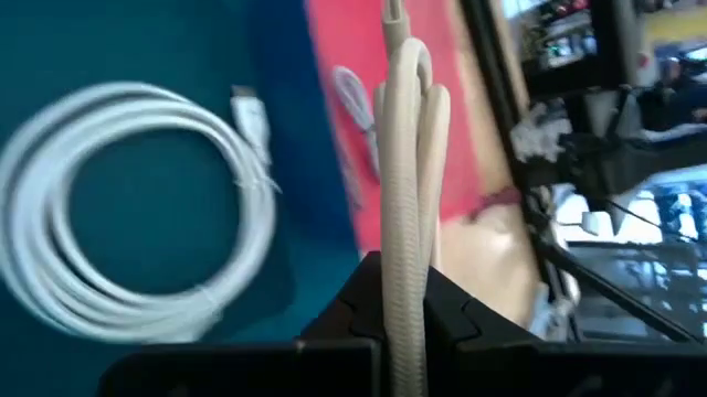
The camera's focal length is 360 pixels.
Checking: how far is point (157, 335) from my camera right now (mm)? 187
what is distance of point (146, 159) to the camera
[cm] 20.6
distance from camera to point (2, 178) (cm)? 15.8
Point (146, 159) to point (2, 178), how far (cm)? 6.1
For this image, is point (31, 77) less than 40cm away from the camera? yes
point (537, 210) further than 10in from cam yes
